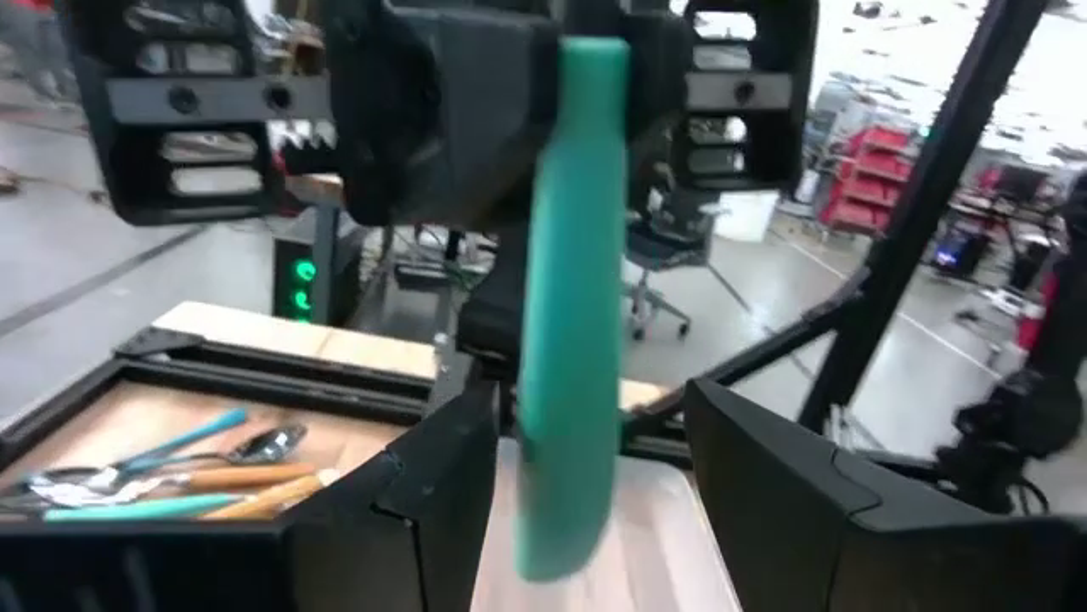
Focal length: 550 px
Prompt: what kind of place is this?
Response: it looks like a workshop or robotics lab with a big open floor.

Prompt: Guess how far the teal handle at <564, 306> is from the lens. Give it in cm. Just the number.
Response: 8.8

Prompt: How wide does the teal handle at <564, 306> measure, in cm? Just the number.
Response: 1.6

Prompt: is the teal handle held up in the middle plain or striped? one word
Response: plain

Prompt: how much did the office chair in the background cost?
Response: can't tell from the photo

